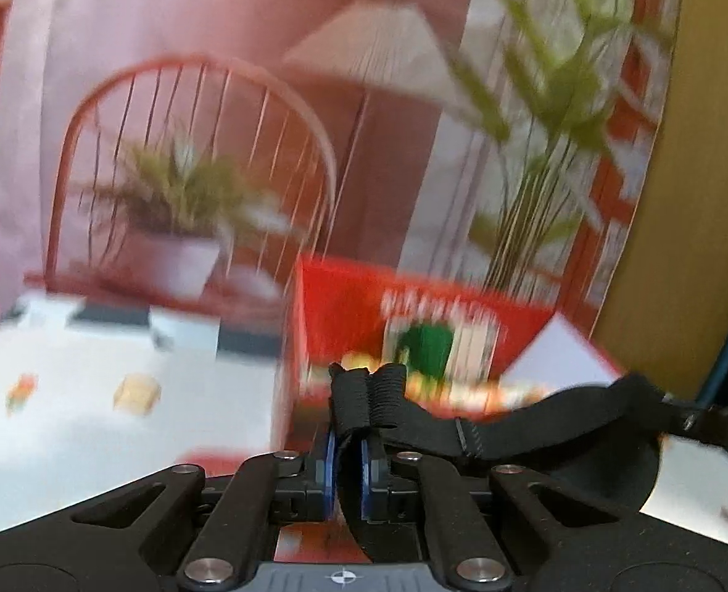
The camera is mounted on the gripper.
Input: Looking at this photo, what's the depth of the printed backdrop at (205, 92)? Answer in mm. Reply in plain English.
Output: 546mm.
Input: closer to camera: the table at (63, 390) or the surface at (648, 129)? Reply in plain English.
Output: The table at (63, 390) is nearer.
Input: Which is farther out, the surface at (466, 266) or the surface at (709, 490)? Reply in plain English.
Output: The surface at (466, 266), it's more distant.
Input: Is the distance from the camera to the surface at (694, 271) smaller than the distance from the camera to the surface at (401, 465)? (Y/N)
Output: N
